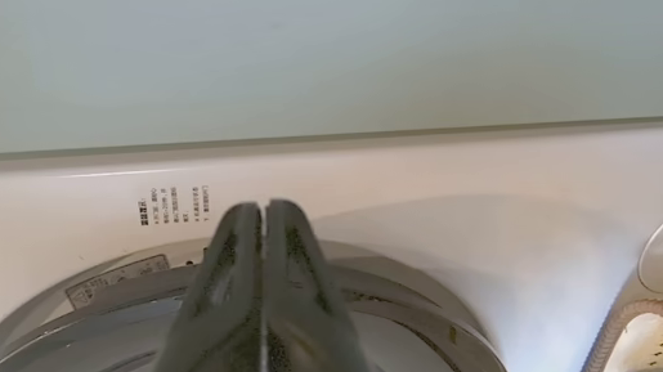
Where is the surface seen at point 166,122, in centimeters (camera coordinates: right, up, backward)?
(-9.8, 3.7, -36.0)

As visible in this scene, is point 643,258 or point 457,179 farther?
point 643,258

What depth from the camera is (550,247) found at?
49.0cm

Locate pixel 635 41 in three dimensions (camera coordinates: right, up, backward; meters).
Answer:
(0.186, 0.089, -0.398)

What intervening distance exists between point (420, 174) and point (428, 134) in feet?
0.090

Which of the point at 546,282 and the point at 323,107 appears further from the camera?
the point at 546,282

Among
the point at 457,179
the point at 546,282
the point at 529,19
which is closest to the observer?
the point at 529,19

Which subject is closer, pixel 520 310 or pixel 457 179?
pixel 457 179

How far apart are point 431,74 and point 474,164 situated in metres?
0.077

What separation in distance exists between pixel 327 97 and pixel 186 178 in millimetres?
101

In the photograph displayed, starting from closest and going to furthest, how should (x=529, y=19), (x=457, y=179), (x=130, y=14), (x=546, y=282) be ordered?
(x=130, y=14) < (x=529, y=19) < (x=457, y=179) < (x=546, y=282)

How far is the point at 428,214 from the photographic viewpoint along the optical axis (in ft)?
1.456

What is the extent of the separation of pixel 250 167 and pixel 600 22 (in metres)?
0.229

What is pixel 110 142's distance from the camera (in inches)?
14.08

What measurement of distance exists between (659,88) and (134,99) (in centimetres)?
33.4

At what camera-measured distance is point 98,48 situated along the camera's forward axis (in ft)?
1.066

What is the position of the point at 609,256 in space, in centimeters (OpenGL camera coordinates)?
(21.3, -5.4, -51.1)

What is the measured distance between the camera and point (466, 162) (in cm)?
42.4

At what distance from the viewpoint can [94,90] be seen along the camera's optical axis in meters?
0.338

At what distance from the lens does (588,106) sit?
419 millimetres

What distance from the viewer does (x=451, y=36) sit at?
0.368 meters

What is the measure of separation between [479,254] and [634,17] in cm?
19.1

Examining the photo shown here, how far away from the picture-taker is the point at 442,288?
49.2 centimetres
